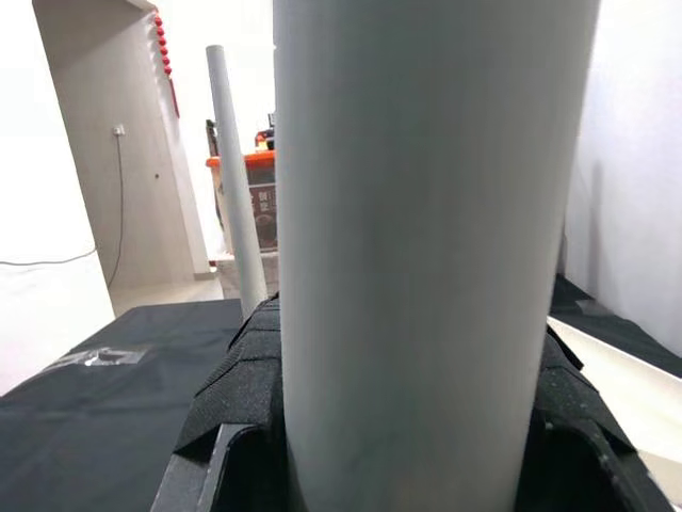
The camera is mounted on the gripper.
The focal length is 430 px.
Give me the depth of pixel column 279, row 208. (Unit: m) No need to be exact.
0.06 m

Say the depth of the leg near column 426, row 256. (Unit: m) No need to be exact.
0.05 m

please estimate depth for pixel column 571, row 386
(Unit: m) No need to be exact.
0.07 m

Depth to pixel column 591, row 216, please. (Unit: m) No need to be exact.
0.67 m

How much distance separates the camera from pixel column 621, row 331, in m? No need to be exact.
0.54 m

